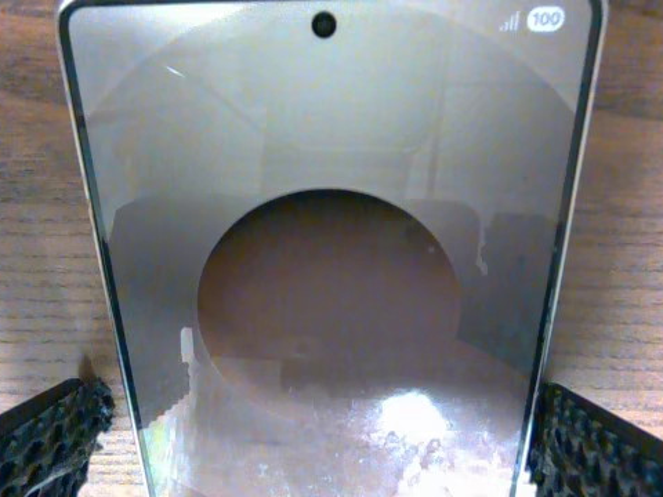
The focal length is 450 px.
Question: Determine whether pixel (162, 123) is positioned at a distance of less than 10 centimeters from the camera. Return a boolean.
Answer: True

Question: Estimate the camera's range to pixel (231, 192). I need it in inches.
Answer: 2.8 inches.

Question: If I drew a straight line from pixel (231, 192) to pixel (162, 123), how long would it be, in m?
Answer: 0.014 meters.

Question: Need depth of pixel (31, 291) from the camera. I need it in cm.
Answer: 8.5 centimeters.

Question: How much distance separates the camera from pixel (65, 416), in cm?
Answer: 8.5 centimeters.

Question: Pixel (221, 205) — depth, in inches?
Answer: 2.8 inches.

